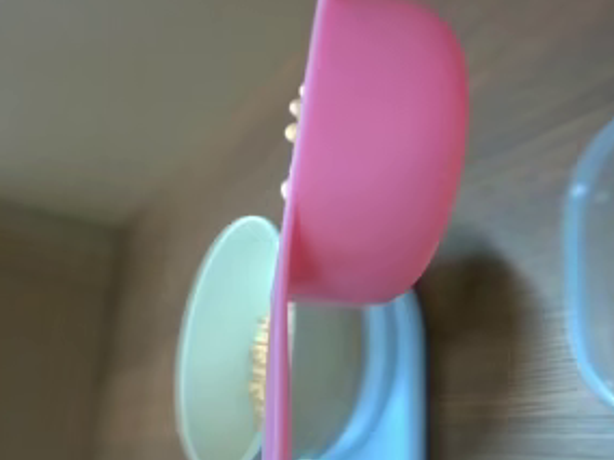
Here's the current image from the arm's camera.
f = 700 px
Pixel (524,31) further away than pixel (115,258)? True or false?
false

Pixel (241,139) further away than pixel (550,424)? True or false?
true

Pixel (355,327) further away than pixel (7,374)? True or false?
false

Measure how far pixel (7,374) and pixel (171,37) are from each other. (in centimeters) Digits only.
64.1

